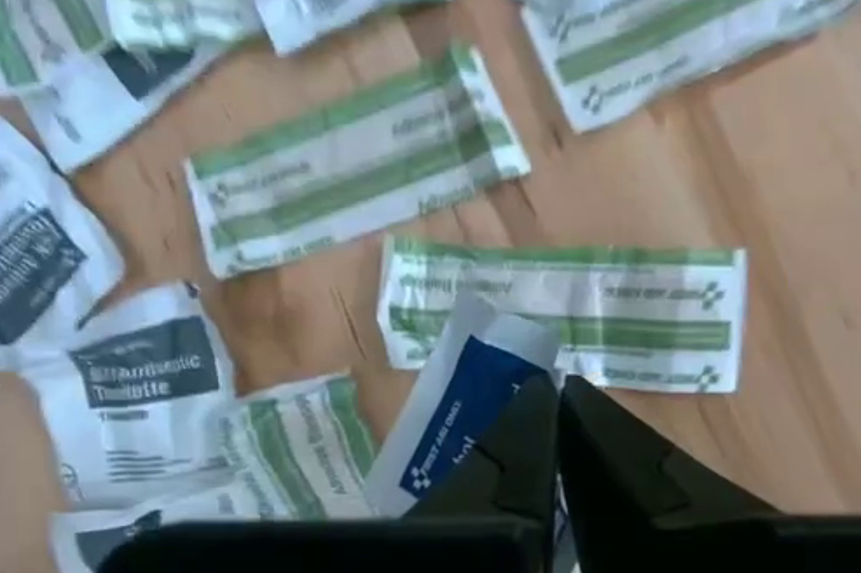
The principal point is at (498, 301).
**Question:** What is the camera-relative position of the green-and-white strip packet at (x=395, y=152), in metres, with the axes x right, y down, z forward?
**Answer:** [-0.028, -0.036, 0.141]

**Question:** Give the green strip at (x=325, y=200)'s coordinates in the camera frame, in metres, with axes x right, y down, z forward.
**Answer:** [-0.046, -0.025, 0.143]

